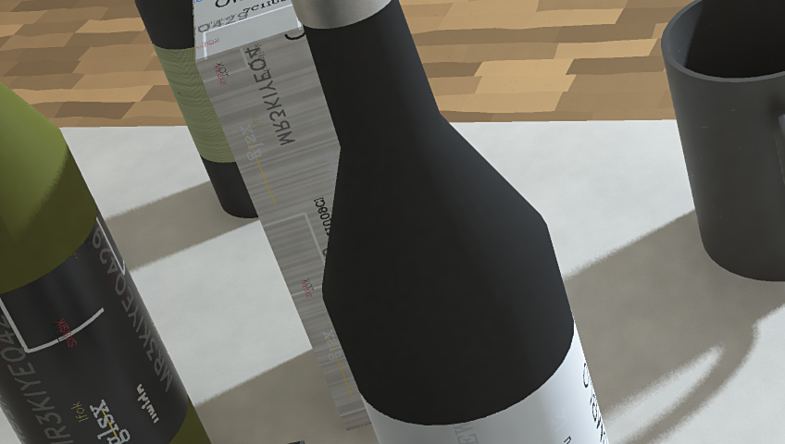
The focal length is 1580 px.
What is the distance between the camera and the surface at 691,439 in inches? Round it. Tell me briefly. Answer: The distance from the camera to the surface at 691,439 is 27 inches.
What is the distance between the camera and the surface at 603,285 in inches? Round it. Tell me briefly. Answer: From the lens, the surface at 603,285 is about 30 inches away.
How far is the surface at 216,126 from me, looking through this camera in inches? Round it. Tell me briefly. Answer: The surface at 216,126 sits 34 inches from the camera.
depth of the surface at 155,372
Answer in inches. Round it. Tell me briefly. Answer: In camera coordinates, the surface at 155,372 has a depth of 27 inches.
